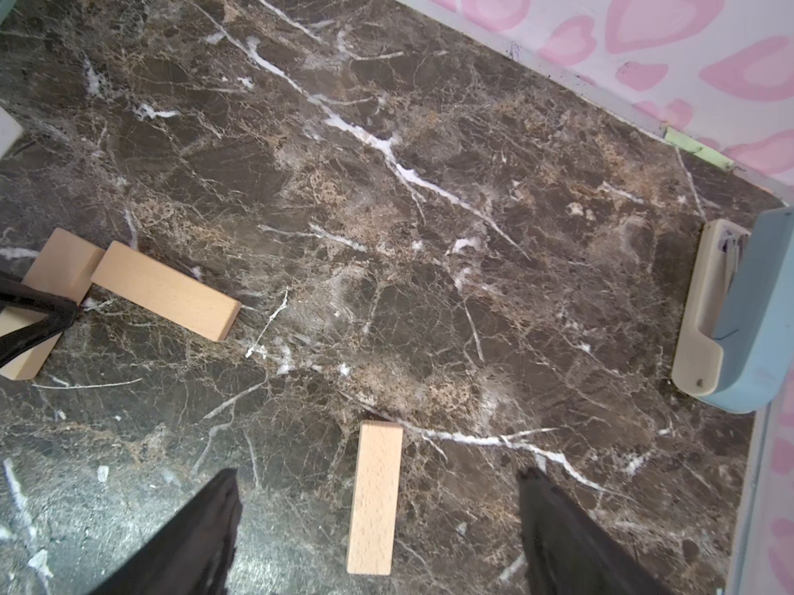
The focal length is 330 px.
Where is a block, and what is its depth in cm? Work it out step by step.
Location: (132, 275)
Edge pixels: (101, 260), (231, 324)
Size in the image = √((231 - 101)² + (324 - 260)²) = 145 px
Real size ≈ 9.3 cm
Depth = focal length × real size / size in the image = 330 × 9.3 / 145 = 21.2 cm
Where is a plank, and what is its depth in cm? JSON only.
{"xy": [69, 257], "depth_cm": 21.6}
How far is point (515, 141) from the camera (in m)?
0.289
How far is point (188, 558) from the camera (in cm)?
7.1
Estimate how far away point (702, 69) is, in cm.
28.4
